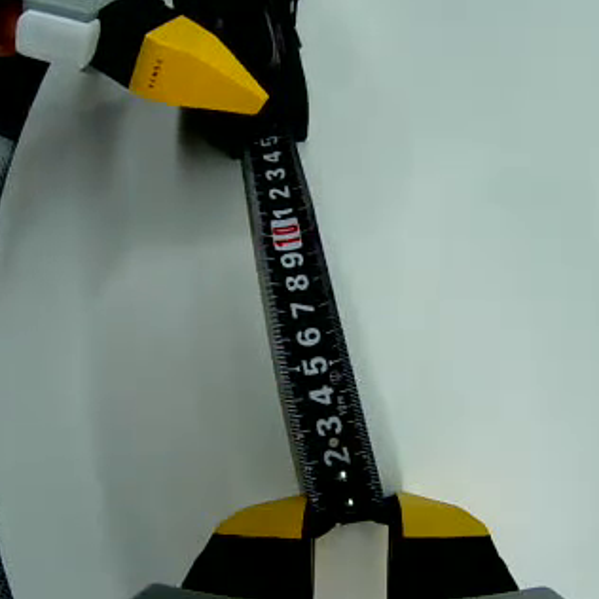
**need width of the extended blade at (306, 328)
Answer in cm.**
~2.3 cm

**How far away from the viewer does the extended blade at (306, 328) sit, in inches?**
~4.9 in

